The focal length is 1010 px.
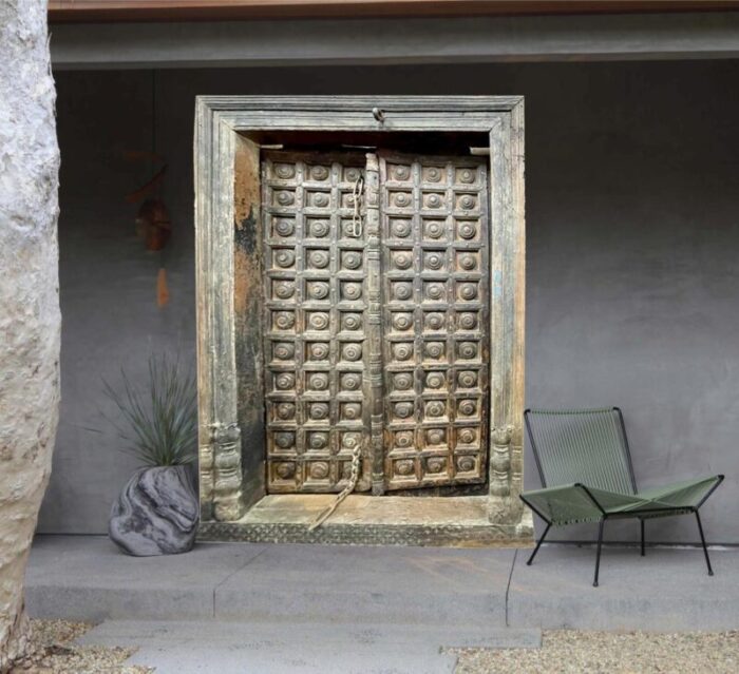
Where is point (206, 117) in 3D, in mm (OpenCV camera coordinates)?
(-858, -1155, 5312)

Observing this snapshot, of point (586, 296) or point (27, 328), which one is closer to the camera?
point (27, 328)

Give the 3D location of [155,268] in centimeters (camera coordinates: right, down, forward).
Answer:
(-122, -39, 579)

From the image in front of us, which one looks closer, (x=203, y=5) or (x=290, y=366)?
(x=203, y=5)

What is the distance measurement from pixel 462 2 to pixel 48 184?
6.74 ft

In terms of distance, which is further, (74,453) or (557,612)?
(74,453)

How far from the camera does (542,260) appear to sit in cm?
555

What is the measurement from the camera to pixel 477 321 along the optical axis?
5758mm

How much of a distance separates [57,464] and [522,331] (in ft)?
9.26

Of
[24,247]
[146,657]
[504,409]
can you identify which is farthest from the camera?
[504,409]

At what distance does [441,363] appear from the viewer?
18.9 ft

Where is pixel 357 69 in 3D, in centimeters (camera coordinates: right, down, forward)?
(-7, -149, 562)

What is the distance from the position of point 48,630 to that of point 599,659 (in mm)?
2411

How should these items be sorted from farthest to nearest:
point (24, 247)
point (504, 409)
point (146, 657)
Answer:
point (504, 409), point (146, 657), point (24, 247)

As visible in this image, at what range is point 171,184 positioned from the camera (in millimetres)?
5766

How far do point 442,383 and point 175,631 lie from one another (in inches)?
82.5

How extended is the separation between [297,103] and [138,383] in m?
1.84

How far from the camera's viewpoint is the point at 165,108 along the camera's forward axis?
5.79 m

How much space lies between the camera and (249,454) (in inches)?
219

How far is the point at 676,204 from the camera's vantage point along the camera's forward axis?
5484mm

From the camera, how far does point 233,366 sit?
5355 millimetres

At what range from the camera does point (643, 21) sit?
4.61 meters

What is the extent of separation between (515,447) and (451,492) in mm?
711
